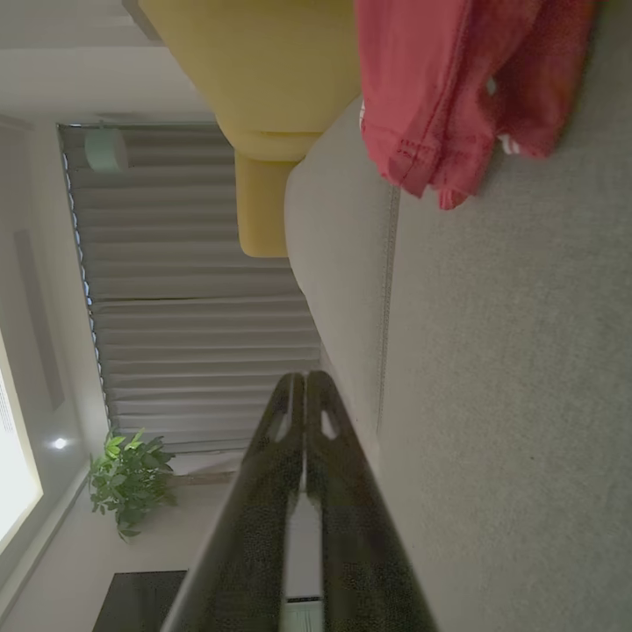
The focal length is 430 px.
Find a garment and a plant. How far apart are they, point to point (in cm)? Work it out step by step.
Garment: at (442, 45), depth ~ 14.4 cm
Plant: at (130, 470), depth ~ 342.2 cm
Offset across the image ~ 175.0 cm
Depth offset = 342.2 - 14.4 = 327.8 cm
Distance = sqrt(offset across the image**2 + depth offset**2) = sqrt(175.0**2 + 327.8**2) = 371.6 cm
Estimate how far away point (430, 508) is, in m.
0.28
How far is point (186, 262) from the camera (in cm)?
368.2
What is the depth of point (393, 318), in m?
0.39
